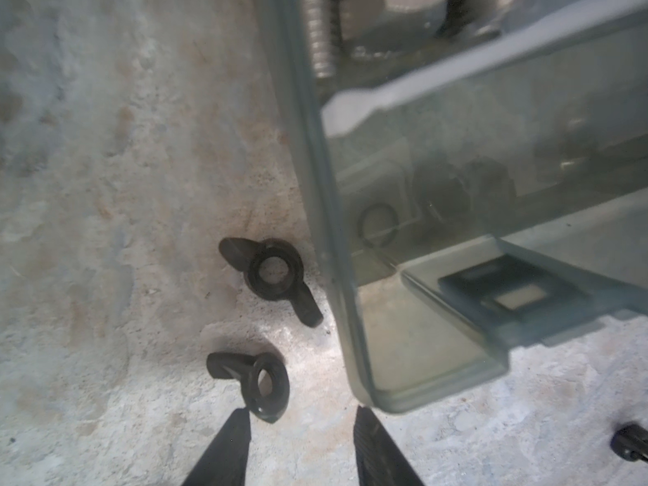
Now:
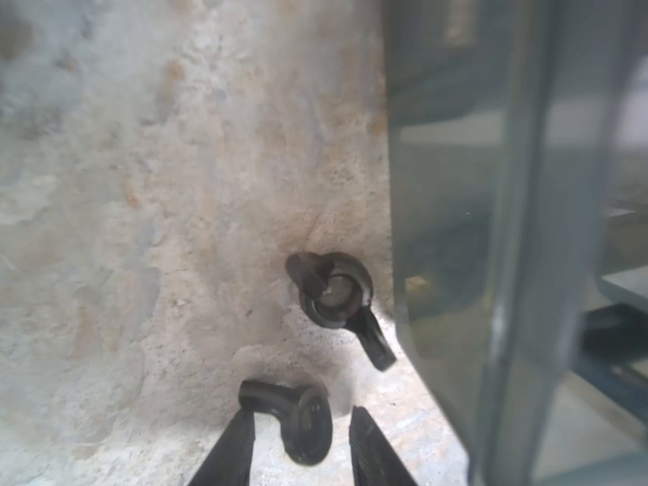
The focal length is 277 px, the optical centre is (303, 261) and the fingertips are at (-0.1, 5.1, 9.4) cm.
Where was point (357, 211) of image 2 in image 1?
[282, 204]
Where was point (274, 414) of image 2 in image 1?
[236, 379]
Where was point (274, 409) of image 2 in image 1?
[236, 374]
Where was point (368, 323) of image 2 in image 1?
[300, 293]
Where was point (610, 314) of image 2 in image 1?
[495, 262]
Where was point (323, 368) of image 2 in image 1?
[277, 338]
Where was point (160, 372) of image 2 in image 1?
[141, 352]
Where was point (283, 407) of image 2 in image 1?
[243, 370]
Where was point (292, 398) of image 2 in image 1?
[248, 362]
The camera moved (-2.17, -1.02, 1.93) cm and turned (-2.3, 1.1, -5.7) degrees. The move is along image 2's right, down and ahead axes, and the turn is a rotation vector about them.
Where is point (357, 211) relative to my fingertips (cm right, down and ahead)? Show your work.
Same point in image 1: (282, 204)
Lens distortion: small
With the camera's turn undone = (282, 204) rotated by (2.3, -1.1, 5.7) degrees = (283, 190)
Disparity in x = 283 - 357 = -74 px
Pixels from centre = 283 - 303 = -20 px
Depth = (focal length * move right - pixels from centre * move ahead) / disparity = (277 * (-2.17) - (-20) * 1.93) / (-74) = (-601.09 - (-38.6)) / (-74) = -562.49 / (-74) = 7.6 cm
Right of the camera = (x - centre x) * depth / focal length = (357 - 303) * 7.6 / 277 = 1.5 cm
Down from the camera = (y - centre y) * depth / focal length = (211 - 261) * 7.6 / 277 = -1.4 cm
Offset = (right, down, depth) - fingertips = (1.5, -1.4, 7.6) - (-0.1, 5.1, 9.4) = (1.6, -6.5, -1.8) cm
Between the fingers? no
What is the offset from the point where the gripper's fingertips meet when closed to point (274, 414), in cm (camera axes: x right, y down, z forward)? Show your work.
Same point in image 1: (236, 379)
Lens distortion: small
With the camera's turn undone = (236, 379) rotated by (2.3, -1.1, 5.7) degrees = (221, 359)
Disparity in y = 359 - 414 = -55 px
Pixels from centre = 359 - 261 = 98 px
Depth = (focal length * move down - pixels from centre * move ahead) / disparity = (277 * (-1.02) - 98 * 1.93) / (-55) = (-282.54 - 189.14) / (-55) = -471.68 / (-55) = 8.6 cm
Right of the camera ≈ -0.9 cm
Down from the camera ≈ 4.4 cm
Offset = (right, down, depth) - fingertips = (-0.9, 4.4, 8.6) - (-0.1, 5.1, 9.4) = (-0.8, -0.7, -0.8) cm
Between the fingers? yes
